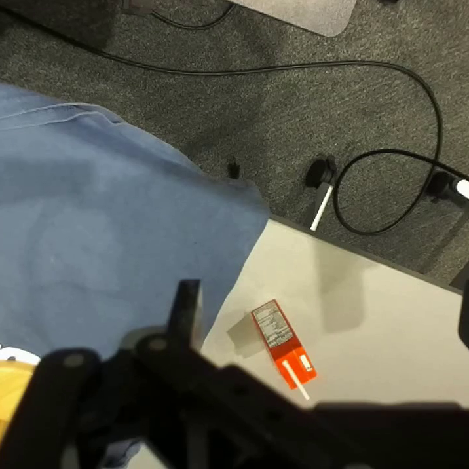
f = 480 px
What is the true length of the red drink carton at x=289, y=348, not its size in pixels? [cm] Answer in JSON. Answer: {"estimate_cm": 9.7}
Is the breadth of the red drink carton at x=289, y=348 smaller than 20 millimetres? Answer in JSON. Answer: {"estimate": false}
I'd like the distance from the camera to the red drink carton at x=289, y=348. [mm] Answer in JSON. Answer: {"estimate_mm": 482}
